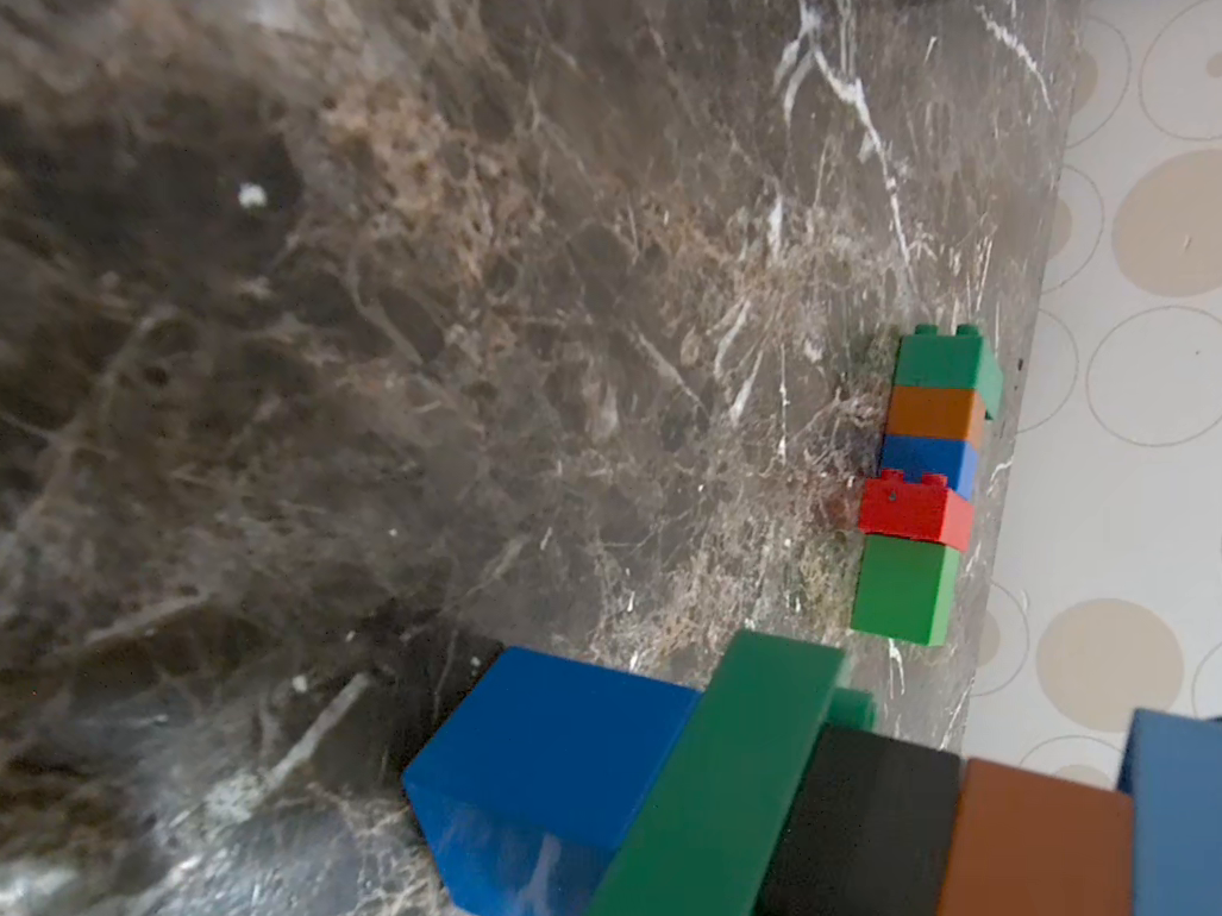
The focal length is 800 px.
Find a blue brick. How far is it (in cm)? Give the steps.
Pixel: (525, 788)
Opposite edges: (460, 906), (589, 665)
Size in the image = sqrt((589 - 460)^2 + (906 - 665)^2) = 273 px
Real size ≈ 4.5 cm
Distance from the camera = focal length * real size / size in the image = 800 * 4.5 / 273 = 13.2 cm
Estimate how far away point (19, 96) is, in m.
0.07
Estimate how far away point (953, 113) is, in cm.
34.3
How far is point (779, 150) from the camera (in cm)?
20.9
